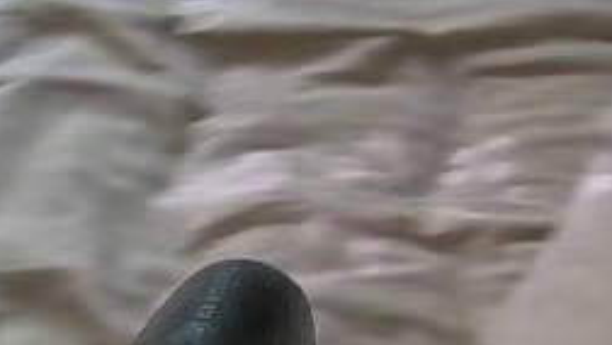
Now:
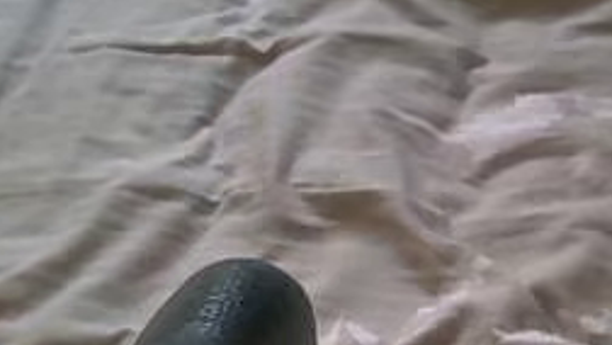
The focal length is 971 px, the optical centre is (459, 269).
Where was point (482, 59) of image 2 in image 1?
[204, 111]
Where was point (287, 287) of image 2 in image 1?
on the gripper
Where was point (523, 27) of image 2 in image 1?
[254, 75]
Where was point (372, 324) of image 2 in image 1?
out of view
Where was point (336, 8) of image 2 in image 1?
[35, 49]
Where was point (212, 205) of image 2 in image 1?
out of view
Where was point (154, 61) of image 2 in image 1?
out of view
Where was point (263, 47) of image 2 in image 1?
out of view
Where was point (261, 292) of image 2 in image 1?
on the gripper
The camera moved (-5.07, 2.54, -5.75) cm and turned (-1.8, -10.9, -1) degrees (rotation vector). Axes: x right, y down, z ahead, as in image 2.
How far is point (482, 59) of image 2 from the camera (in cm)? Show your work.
Match in image 1: (204, 111)
Lens distortion: small
With the camera's turn undone = (204, 111) rotated by (1.8, 10.9, 1) degrees = (396, 82)
Shift in x = 396 - 482 = -86 px
Pixels from centre = 396 - 459 = -63 px
Depth = (focal length * move right - pixels from centre * move ahead) / shift = (971 * (-5.07) - (-63) * (-5.75)) / (-86) = (-4922.97 - 362.25) / (-86) = -5285.22 / (-86) = 61.5 cm
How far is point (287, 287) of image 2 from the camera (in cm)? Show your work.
Match in image 1: it moves with the camera, so can't triangulate
Depth ~ 9.5 cm
